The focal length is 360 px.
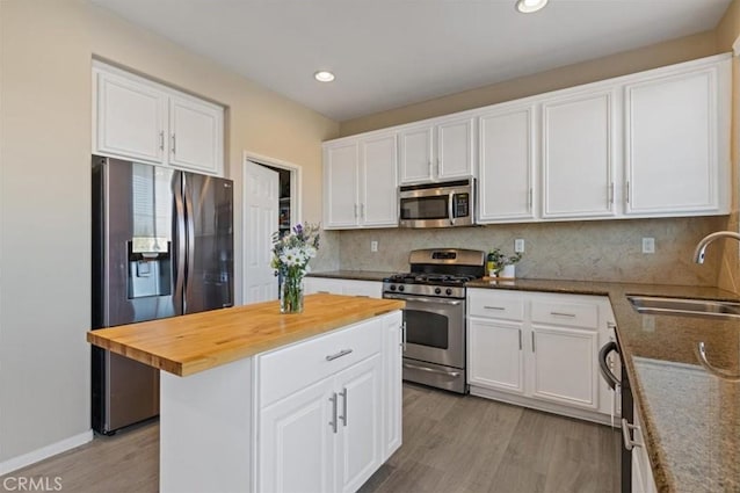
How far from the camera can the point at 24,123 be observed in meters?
2.04

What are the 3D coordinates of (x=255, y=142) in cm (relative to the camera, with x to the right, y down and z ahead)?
(-109, -99, 347)

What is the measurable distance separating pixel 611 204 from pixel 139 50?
3.56 m

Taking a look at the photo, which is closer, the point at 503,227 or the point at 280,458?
the point at 280,458

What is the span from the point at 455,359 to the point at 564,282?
107 cm

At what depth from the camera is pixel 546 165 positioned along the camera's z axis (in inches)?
114

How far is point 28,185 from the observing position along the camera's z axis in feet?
6.74

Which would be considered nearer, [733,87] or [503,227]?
[733,87]

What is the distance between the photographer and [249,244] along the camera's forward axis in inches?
141

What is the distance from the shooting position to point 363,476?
170 centimetres

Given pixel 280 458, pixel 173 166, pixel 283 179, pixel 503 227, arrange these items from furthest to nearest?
pixel 283 179, pixel 503 227, pixel 173 166, pixel 280 458

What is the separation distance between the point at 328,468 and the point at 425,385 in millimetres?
1807

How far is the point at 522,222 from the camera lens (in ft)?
10.0

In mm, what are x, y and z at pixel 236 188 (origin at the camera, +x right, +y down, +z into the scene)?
(-1203, -521, 3265)

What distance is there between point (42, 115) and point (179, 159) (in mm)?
866

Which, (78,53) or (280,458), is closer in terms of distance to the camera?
(280,458)

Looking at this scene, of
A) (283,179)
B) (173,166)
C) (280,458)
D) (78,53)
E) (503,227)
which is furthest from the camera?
(283,179)

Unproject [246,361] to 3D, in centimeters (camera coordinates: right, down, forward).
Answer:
(-41, 38, 119)

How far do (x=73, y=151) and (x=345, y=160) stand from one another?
243 cm

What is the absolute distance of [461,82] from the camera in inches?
136

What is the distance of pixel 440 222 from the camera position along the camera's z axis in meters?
3.40

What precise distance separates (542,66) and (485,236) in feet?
5.05

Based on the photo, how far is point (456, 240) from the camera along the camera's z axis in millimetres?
3688
